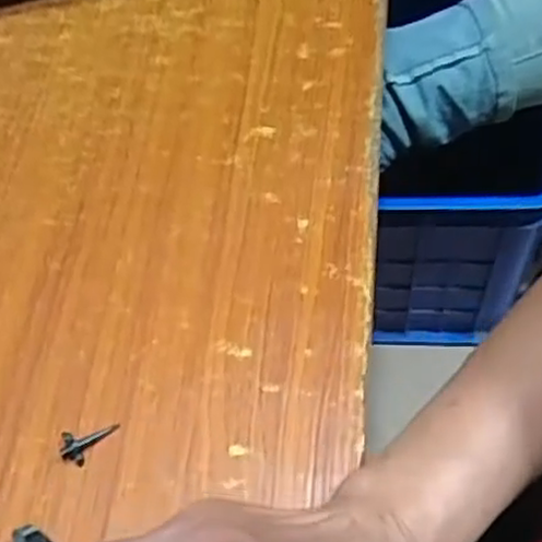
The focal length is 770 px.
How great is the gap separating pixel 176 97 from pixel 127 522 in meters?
0.283

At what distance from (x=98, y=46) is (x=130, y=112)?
0.213 feet

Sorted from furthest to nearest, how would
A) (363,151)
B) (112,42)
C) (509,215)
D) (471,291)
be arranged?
(471,291), (509,215), (112,42), (363,151)

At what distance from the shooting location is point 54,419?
39.7cm

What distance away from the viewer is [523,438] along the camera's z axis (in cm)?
30.8

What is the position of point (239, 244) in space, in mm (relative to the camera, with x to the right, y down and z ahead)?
(-17, -14, 451)

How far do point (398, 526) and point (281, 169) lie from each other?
0.258m

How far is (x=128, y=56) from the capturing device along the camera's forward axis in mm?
542

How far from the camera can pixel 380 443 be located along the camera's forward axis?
1.034m

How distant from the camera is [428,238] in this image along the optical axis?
0.870 meters

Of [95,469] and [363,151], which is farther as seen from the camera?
[363,151]

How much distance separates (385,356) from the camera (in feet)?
3.440

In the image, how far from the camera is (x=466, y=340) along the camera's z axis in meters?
1.046

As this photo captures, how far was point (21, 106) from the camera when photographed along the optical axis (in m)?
0.527

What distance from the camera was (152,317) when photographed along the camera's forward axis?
427 millimetres

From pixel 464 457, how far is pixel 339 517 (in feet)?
0.189

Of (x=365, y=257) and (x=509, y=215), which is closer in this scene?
(x=365, y=257)

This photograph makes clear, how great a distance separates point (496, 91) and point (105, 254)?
0.458 meters

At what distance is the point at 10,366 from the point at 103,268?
7.6 centimetres

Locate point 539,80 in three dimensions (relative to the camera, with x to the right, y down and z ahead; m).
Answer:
(0.253, -0.176, 0.740)

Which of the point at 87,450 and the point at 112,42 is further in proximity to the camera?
the point at 112,42

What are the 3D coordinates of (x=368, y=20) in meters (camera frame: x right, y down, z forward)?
(0.068, -0.167, 0.545)

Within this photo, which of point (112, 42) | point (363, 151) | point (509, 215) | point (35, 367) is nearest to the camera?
point (35, 367)
